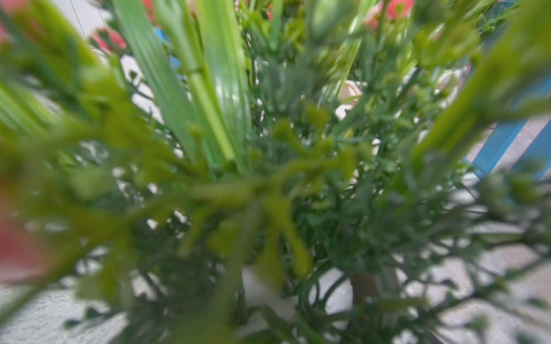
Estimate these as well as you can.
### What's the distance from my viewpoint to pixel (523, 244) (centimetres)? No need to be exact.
6 cm

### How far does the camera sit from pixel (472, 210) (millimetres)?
68 mm

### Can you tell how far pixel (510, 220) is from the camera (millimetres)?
61 mm

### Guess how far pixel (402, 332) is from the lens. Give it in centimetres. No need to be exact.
8 cm

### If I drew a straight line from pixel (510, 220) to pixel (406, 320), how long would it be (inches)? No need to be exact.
2 in

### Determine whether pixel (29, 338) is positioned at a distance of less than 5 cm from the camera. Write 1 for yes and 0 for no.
0

